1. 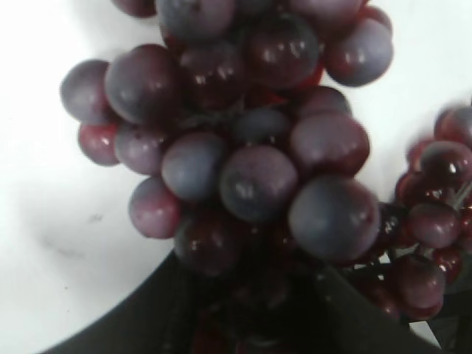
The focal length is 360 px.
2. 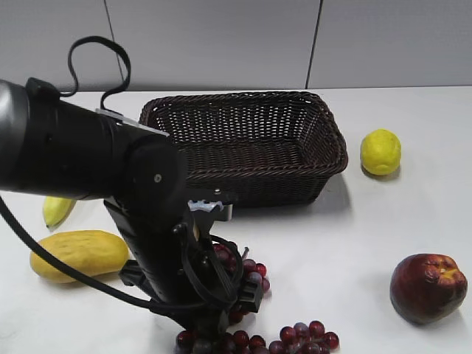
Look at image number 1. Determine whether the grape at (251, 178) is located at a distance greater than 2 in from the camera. yep
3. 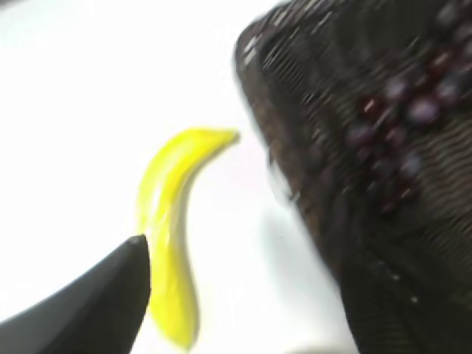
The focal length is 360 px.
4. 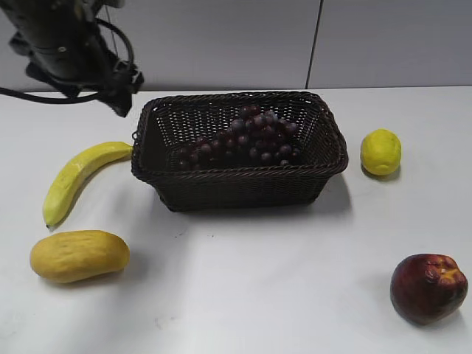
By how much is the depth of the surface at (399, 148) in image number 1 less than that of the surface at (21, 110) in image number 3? 7.4 in
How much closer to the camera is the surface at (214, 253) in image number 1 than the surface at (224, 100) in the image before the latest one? 8.9 in
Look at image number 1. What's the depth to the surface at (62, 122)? about 5.0 in
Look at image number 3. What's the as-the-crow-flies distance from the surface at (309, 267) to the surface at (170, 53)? about 8.7 in
